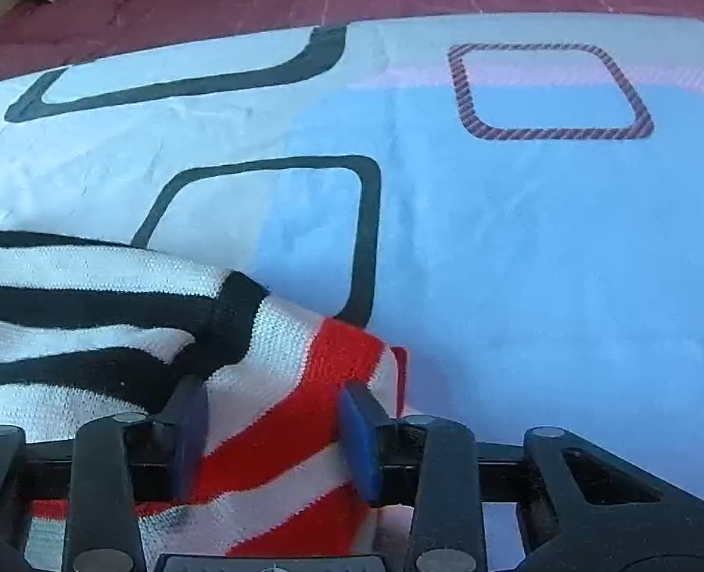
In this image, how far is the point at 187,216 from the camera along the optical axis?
0.264 metres

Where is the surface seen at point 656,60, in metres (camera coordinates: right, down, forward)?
(0.207, -0.143, 0.329)

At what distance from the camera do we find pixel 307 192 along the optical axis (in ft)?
0.875

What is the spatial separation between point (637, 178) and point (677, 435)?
0.442 feet

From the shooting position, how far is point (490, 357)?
0.194 m

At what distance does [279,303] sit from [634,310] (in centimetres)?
13.3

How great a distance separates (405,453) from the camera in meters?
0.097

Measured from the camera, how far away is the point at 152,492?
0.090 meters

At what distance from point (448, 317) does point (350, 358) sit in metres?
0.074

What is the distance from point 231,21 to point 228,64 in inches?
36.63

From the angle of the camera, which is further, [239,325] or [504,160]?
[504,160]

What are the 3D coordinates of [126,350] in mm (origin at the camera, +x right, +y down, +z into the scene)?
(-57, 17, 141)

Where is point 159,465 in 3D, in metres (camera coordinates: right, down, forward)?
(-0.031, 0.030, 0.089)

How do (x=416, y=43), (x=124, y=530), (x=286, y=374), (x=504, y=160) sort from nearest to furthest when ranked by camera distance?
(x=124, y=530), (x=286, y=374), (x=504, y=160), (x=416, y=43)

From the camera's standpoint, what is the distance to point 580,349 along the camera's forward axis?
0.191 meters

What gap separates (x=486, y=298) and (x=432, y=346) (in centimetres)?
3.0

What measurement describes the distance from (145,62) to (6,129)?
4.62 inches

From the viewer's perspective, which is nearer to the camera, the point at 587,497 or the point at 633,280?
the point at 587,497

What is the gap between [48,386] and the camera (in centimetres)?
13.1

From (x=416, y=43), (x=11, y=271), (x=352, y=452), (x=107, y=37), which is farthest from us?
(x=107, y=37)

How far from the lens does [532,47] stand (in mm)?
350

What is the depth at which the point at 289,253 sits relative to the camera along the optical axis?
0.790ft
